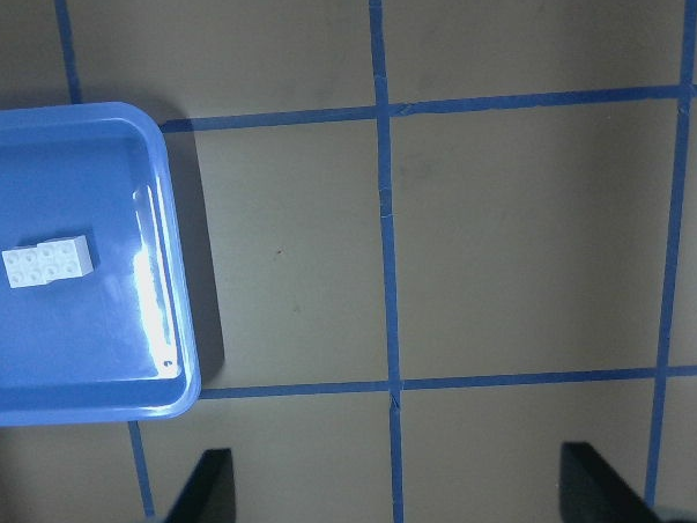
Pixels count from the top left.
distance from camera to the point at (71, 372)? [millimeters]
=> Around 497 mm.
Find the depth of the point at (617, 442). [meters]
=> I'd say 0.498 m.
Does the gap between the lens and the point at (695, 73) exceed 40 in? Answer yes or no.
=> no
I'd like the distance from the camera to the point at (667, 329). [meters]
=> Roughly 0.469 m from the viewpoint.
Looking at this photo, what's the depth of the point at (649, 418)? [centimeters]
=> Roughly 49.1 cm from the viewpoint.
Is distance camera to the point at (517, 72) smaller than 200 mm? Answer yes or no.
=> no
